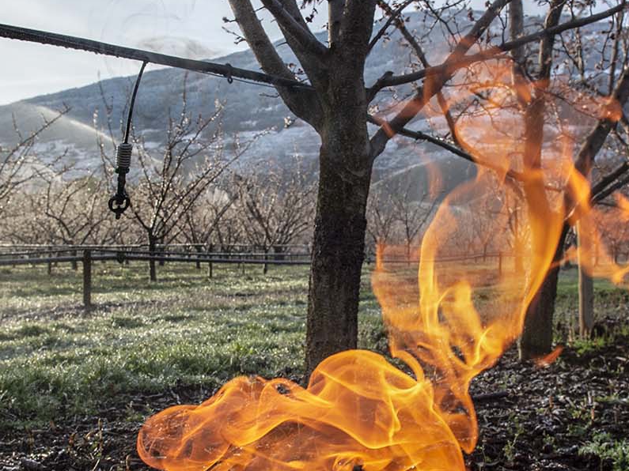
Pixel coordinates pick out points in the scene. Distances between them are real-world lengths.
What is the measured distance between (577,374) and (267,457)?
547 cm

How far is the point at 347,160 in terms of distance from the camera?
3546 millimetres

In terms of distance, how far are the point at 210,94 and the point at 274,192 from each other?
2057cm

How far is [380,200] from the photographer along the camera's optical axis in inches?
1791

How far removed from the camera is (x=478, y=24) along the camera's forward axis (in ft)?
13.5

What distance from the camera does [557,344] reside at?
8.63m

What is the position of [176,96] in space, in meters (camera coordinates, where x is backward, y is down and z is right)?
(-20.59, -4.22, -4.22)

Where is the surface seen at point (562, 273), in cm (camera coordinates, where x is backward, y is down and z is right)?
(-3361, 199, 1262)

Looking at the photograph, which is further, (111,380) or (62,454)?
(111,380)

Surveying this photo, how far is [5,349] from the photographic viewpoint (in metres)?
7.85

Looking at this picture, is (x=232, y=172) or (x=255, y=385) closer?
(x=255, y=385)

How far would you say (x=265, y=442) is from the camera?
2363 millimetres

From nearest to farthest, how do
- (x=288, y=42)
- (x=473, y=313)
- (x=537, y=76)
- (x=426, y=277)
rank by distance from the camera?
(x=288, y=42) → (x=426, y=277) → (x=537, y=76) → (x=473, y=313)

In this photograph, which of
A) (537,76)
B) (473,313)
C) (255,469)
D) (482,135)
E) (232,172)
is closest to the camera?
(255,469)

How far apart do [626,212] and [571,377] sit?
8.46m

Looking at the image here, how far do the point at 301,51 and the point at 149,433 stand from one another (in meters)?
2.13

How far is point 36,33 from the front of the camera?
276 cm

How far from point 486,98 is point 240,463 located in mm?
4324

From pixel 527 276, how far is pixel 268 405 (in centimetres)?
612

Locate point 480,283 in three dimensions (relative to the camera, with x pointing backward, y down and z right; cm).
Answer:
(-1933, 142, 487)

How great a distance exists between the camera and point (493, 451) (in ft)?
13.8

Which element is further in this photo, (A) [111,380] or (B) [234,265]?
(B) [234,265]

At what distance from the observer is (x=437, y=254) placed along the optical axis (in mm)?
6360
